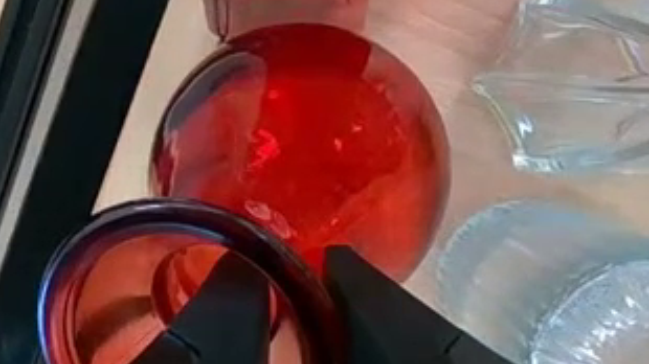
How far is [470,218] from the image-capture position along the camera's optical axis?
24.3cm

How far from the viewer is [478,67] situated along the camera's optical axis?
0.240m

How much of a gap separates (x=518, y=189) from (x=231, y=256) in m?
0.166

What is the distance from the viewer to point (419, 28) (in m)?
0.237

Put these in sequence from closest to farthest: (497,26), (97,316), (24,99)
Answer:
(97,316) → (497,26) → (24,99)

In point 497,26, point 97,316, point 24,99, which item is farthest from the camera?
point 24,99

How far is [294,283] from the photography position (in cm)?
9.2

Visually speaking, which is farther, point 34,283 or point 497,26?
point 497,26

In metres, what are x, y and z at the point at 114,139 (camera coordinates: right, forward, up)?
(-0.033, 0.102, 0.007)

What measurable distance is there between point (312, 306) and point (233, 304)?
0.045ft

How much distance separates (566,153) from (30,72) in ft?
0.669

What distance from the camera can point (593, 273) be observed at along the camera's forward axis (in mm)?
159

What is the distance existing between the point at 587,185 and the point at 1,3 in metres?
0.230

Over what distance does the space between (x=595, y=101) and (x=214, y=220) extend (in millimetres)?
186

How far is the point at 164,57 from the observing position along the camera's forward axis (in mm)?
272

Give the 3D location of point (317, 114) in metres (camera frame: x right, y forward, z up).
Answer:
(-0.002, 0.125, 0.012)

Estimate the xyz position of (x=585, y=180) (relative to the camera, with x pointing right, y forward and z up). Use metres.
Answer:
(0.088, 0.245, 0.001)

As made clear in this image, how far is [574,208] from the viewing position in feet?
0.806

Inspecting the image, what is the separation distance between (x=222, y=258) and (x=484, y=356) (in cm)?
4.1

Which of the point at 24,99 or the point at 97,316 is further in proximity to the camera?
the point at 24,99

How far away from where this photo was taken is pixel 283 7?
0.180 m

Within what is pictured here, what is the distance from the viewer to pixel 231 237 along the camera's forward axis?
9.3 centimetres

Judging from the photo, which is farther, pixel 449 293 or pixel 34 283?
pixel 449 293
